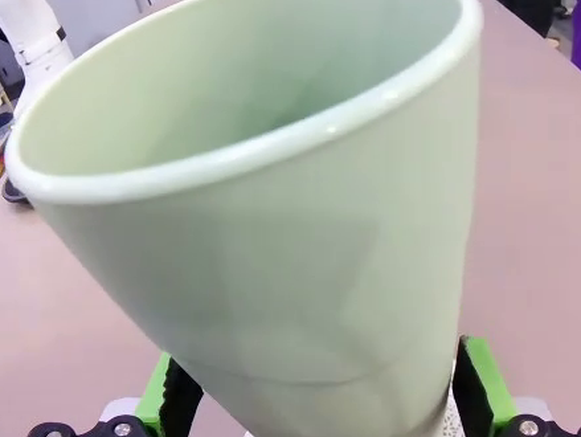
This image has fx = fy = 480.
Can you tell how far point (294, 295) is from the camera? (Unit: centimetres)
6.1

Can you see whether point (93, 1) or point (290, 327) is farther from the camera?
point (93, 1)

Roughly how far is point (290, 327) from point (376, 327) in the actual scene? (Unit: centimetres)
1.4

What's the camera's distance to point (86, 16)? (Unit: centimetres)
384.2

